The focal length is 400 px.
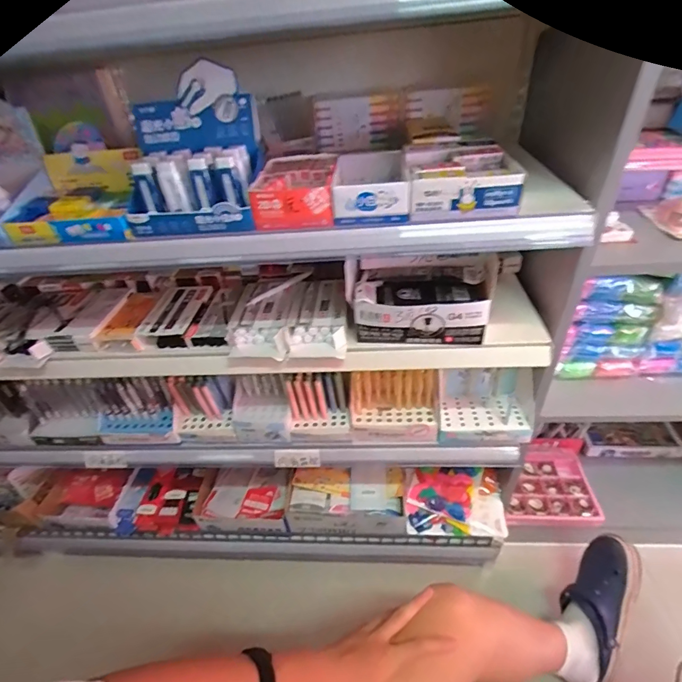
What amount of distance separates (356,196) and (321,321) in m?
0.212

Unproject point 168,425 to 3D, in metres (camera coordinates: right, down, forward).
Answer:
(-0.345, 0.168, 0.803)

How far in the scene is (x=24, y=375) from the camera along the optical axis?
69.2 centimetres

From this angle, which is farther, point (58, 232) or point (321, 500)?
point (321, 500)

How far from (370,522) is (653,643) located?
592 mm

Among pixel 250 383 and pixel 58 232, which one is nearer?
pixel 58 232

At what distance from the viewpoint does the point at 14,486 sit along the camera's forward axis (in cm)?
99.7

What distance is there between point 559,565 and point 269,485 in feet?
2.476

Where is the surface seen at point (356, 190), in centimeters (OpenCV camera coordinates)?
(1.8, -17.6, 46.8)

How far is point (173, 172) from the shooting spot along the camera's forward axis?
0.486 metres

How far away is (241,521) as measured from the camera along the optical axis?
94.0 cm

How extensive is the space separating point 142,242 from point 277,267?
0.276m

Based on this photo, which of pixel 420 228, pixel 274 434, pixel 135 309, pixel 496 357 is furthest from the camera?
pixel 274 434

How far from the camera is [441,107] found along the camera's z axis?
0.713 meters

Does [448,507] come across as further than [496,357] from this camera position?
Yes

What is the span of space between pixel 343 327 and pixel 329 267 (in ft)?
0.725

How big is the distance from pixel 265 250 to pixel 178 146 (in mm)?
193

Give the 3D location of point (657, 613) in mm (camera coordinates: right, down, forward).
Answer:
(641, 553, 813)

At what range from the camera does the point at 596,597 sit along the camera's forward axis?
84.8cm

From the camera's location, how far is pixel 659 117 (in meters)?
0.688

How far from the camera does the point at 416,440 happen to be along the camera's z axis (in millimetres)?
752

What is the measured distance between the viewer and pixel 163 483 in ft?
3.429

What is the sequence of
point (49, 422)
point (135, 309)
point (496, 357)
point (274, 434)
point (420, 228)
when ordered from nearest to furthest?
1. point (420, 228)
2. point (496, 357)
3. point (135, 309)
4. point (274, 434)
5. point (49, 422)
